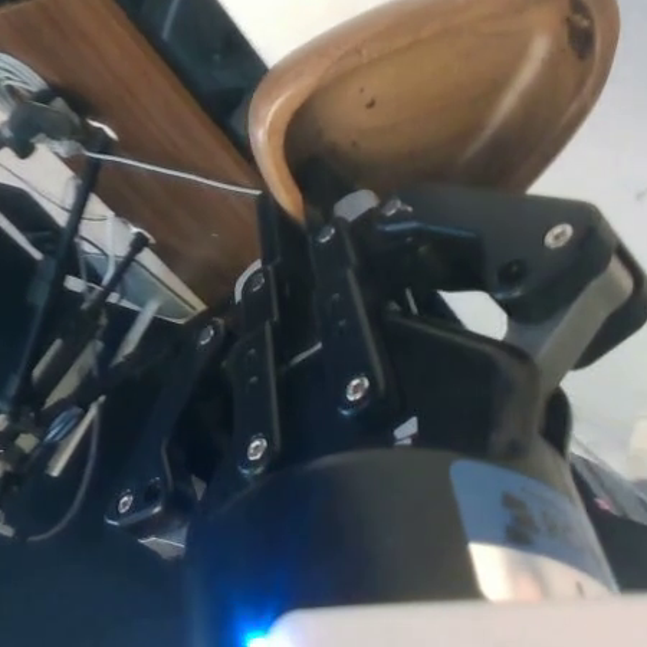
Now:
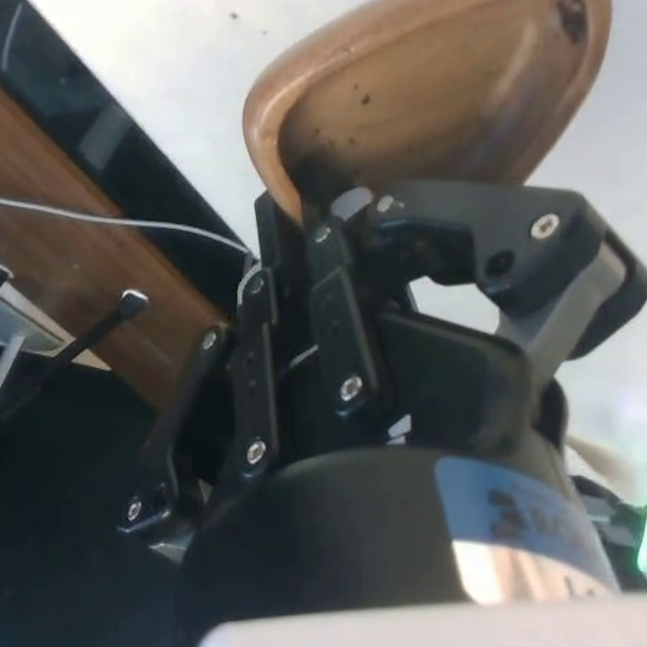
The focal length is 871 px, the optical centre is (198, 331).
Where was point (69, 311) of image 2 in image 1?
[204, 279]
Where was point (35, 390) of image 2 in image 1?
[167, 351]
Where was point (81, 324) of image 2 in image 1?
[214, 292]
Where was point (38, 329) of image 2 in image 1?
[172, 296]
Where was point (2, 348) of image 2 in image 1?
[137, 313]
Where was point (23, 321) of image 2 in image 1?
[160, 287]
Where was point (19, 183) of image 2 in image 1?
[169, 151]
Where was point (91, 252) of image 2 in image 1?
[231, 222]
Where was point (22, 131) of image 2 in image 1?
[176, 101]
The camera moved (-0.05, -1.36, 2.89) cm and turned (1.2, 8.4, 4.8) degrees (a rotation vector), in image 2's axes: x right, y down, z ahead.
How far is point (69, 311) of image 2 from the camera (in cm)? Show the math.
Match in image 1: (204, 279)
Lens distortion: small
With the camera's turn undone = (204, 279) rotated by (-1.2, -8.4, -4.8) degrees = (72, 302)
Parallax in y = 302 - 311 = -9 px, too small to triangulate
Depth ≈ 121.5 cm
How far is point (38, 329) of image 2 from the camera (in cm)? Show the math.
Match in image 1: (172, 296)
Lens distortion: small
With the camera's turn undone = (172, 296) rotated by (-1.2, -8.4, -4.8) degrees = (41, 322)
Parallax in y = 322 - 329 = -7 px, too small to triangulate
Depth ≈ 140.7 cm
